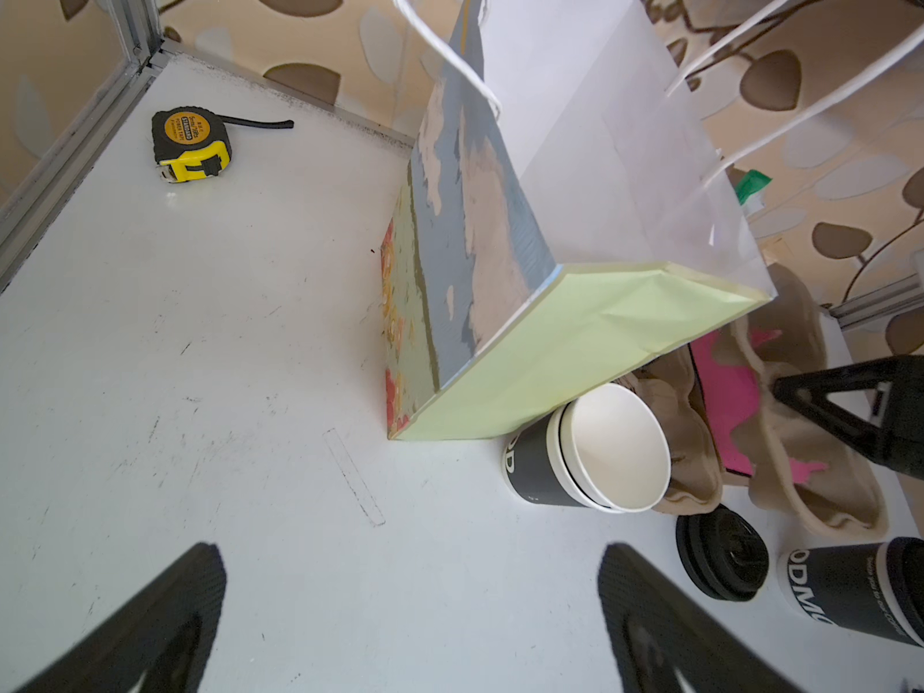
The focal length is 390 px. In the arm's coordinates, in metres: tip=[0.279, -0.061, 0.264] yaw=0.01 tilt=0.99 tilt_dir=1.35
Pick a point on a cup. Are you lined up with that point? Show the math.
Cup: at (571, 453)
Going straight down, the gripper lands at: (309, 563)
Error right in the picture ≈ 0.166 m
Error up in the picture ≈ 0.065 m
Picture right, in the arm's axes = (cos(yaw), sin(yaw)) = (cos(0.01), sin(0.01)) = (1.000, 0.010)
Picture up, in the arm's axes = (-sin(yaw), cos(yaw)) = (-0.010, 1.000)
Move = error right * picture right + error up * picture up = 0.166 * (1.000, 0.010) + 0.065 * (-0.010, 1.000) = (0.165, 0.067) m
Goal = tip + move = (0.279, -0.061) + (0.165, 0.067) = (0.444, 0.006) m
Length of the move = sqrt(0.165^2 + 0.067^2) = 0.178 m
Lined up (within 0.02 m)? 0.178 >= 0.02, so no
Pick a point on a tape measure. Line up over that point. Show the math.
Tape measure: at (190, 131)
Going straight down, the gripper lands at: (309, 563)
Error right in the picture ≈ -0.163 m
Error up in the picture ≈ 0.359 m
Picture right, in the arm's axes = (cos(yaw), sin(yaw)) = (cos(0.01), sin(0.01)) = (1.000, 0.010)
Picture up, in the arm's axes = (-sin(yaw), cos(yaw)) = (-0.010, 1.000)
Move = error right * picture right + error up * picture up = -0.163 * (1.000, 0.010) + 0.359 * (-0.010, 1.000) = (-0.167, 0.357) m
Goal = tip + move = (0.279, -0.061) + (-0.167, 0.357) = (0.112, 0.296) m
Length of the move = sqrt((-0.167)^2 + 0.357^2) = 0.394 m
Lined up to begin with (within 0.02 m)? 0.394 >= 0.02, so no
